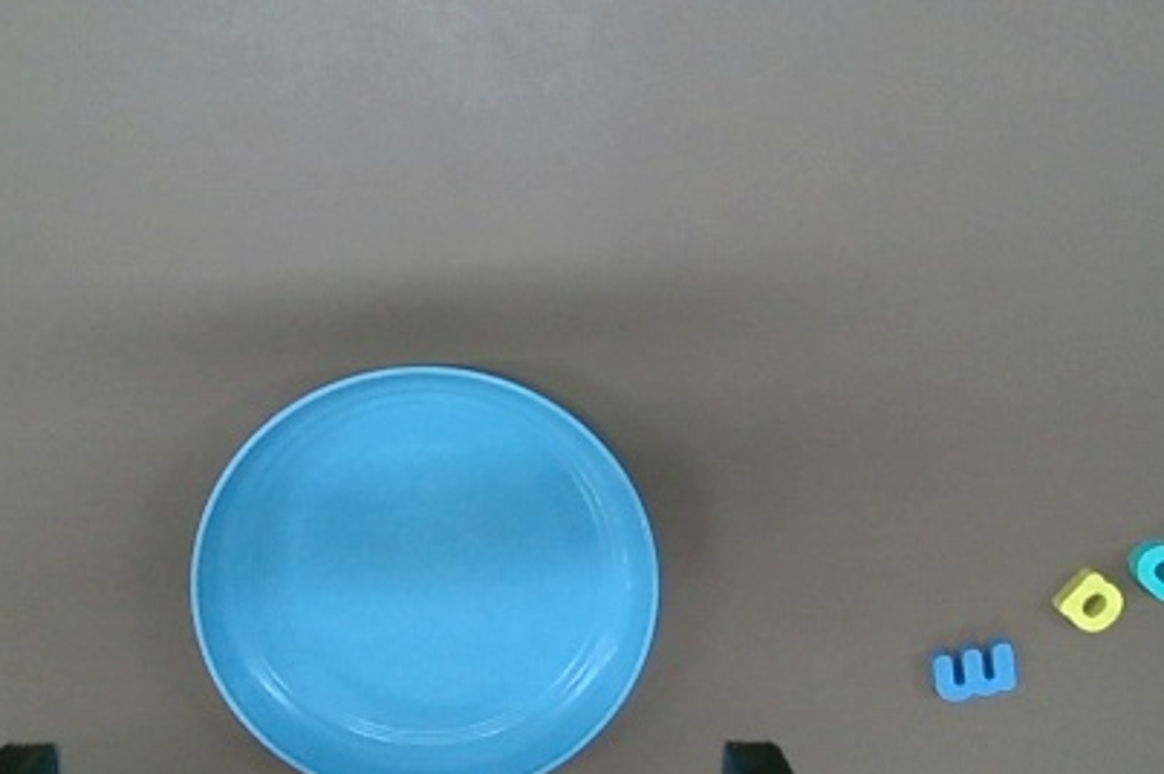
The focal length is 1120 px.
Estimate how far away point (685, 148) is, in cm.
46.5
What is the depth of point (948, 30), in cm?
45.7
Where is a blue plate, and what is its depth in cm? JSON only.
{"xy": [428, 584], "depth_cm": 49.2}
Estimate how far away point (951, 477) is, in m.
0.49
